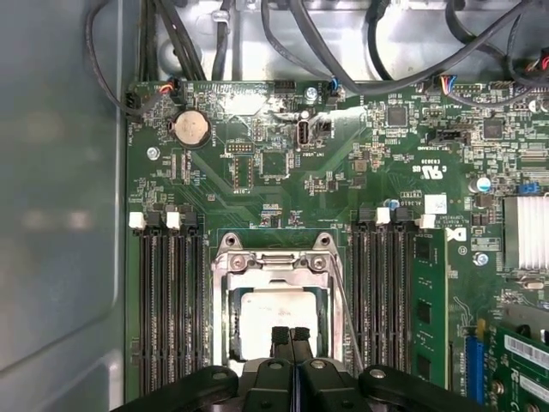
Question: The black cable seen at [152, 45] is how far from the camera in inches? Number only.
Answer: 8.6

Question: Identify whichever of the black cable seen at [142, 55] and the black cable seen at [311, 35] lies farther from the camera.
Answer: black cable seen at [142, 55]

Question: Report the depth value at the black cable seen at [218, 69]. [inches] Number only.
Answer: 8.6

